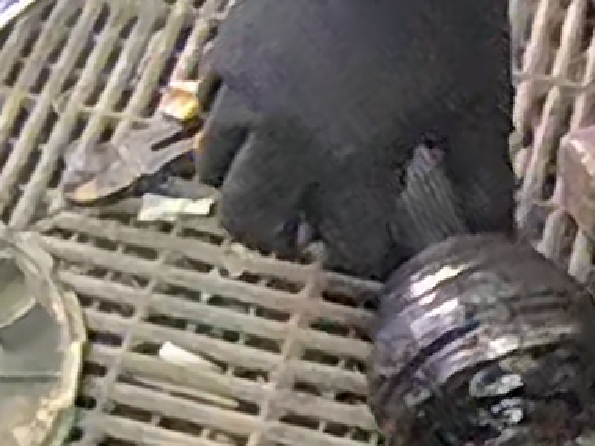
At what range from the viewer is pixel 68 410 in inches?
17.60

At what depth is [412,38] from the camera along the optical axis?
384 millimetres

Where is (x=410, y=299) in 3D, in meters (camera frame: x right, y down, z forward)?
(0.036, 0.024, 0.383)

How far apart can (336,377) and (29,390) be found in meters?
0.112

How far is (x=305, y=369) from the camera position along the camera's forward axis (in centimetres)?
45.4

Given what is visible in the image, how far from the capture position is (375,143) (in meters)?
0.388

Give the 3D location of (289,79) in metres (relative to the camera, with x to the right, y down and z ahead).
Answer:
(-0.002, -0.046, 0.386)

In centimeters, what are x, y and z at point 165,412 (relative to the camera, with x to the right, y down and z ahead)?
(-4.8, 7.0, 45.3)

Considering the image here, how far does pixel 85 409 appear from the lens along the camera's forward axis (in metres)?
0.455

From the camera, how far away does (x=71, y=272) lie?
486 millimetres

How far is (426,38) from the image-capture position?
38.5 cm

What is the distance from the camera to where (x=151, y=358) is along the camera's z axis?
0.464m

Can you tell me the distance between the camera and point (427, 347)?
14.43 inches
